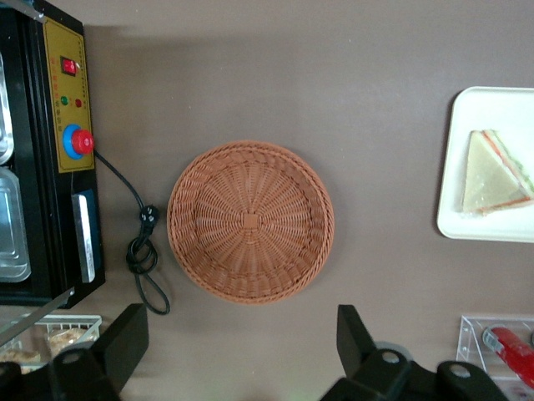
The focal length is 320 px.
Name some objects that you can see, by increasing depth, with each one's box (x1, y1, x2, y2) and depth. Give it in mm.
1. black toaster oven: [0, 0, 104, 307], 502 mm
2. clear plastic container: [0, 167, 31, 282], 520 mm
3. white rectangular plate: [437, 87, 534, 242], 551 mm
4. red soda can: [482, 327, 534, 388], 553 mm
5. wrapped sandwich: [462, 129, 534, 214], 570 mm
6. round wicker basket: [167, 141, 334, 304], 602 mm
7. clear plastic container: [456, 316, 534, 401], 636 mm
8. black power cord: [93, 150, 170, 315], 645 mm
9. packaged bread: [47, 327, 97, 358], 656 mm
10. packaged bread: [0, 349, 41, 374], 676 mm
11. white plastic basket: [0, 315, 102, 372], 688 mm

